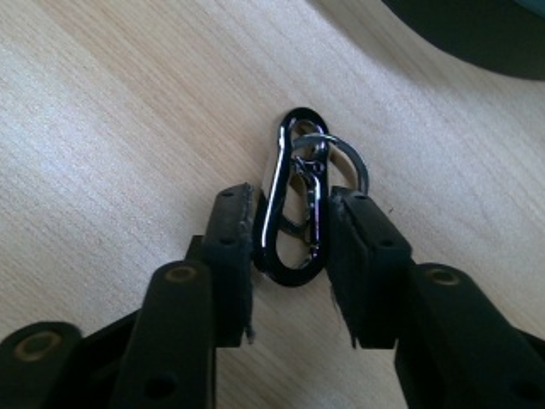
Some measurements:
Q1. If you measured from the camera, would the surface at (189, 288) or the surface at (263, 196) be closer?
a: the surface at (189, 288)
b: the surface at (263, 196)
A1. a

Q2. Give the depth of the surface at (533, 99) relative to the camera.
a: 0.11 metres
b: 0.06 metres
c: 0.20 metres
A2. a

Q3. How far from the camera would you say the surface at (114, 253) is?
a: 0.11 metres
b: 0.16 metres
A3. a

Q4. camera distance: the surface at (160, 317) less than the surface at (176, 72)?
a: Yes
b: No
A4. a

